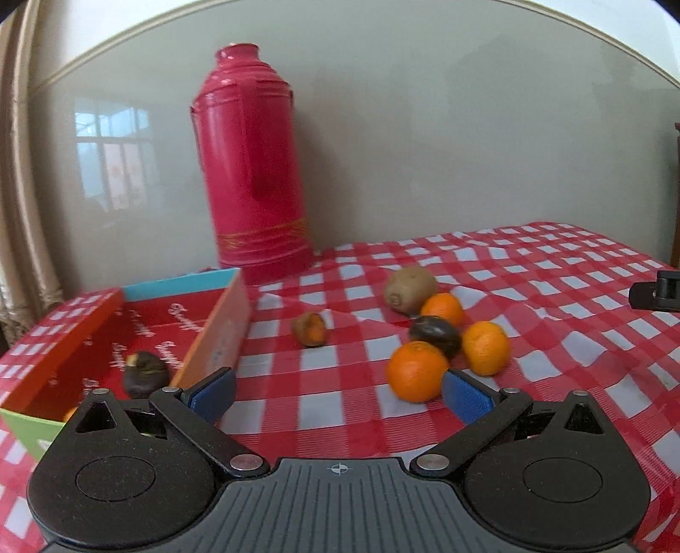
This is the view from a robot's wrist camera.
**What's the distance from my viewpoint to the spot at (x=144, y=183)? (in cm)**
About 50.6cm.

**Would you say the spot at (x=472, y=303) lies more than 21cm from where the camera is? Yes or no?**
Yes.

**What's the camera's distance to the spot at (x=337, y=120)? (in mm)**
About 500mm.

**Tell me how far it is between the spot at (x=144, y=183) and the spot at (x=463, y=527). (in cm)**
About 66.4cm.

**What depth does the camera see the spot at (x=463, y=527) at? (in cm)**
About 4.1cm.

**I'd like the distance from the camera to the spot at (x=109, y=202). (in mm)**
About 508mm.

